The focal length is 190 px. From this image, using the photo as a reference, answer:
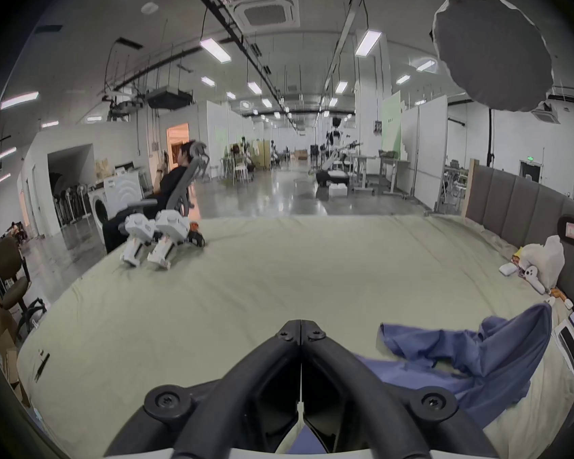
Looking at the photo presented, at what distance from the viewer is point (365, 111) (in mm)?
4718

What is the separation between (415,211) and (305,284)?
9.158ft

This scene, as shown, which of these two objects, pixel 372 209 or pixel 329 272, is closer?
pixel 329 272

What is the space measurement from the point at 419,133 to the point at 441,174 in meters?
1.05

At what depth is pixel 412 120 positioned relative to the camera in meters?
2.70

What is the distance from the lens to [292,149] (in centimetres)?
663.2

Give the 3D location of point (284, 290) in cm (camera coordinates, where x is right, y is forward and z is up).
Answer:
(-0.7, 45.4, -15.0)

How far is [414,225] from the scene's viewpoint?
2.571 ft

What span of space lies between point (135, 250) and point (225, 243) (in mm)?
376

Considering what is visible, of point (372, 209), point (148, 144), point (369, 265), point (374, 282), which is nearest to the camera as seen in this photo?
point (374, 282)

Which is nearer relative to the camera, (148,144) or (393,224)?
(393,224)

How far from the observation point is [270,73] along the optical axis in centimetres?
574.2

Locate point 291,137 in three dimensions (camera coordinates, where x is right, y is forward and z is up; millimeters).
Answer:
(137, 6510, 3335)

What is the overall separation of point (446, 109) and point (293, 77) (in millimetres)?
6218

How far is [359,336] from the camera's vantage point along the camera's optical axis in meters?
0.31

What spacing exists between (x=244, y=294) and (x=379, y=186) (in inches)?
159.91

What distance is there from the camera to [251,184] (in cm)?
484.6

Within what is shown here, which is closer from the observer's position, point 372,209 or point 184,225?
point 184,225

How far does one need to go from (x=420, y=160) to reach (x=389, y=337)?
3.45m

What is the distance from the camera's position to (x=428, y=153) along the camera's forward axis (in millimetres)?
2325

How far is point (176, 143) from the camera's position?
5.90m

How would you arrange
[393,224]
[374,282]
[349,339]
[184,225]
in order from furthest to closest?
[393,224]
[184,225]
[374,282]
[349,339]

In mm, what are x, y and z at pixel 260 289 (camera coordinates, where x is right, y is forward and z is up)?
(-68, 466, -149)
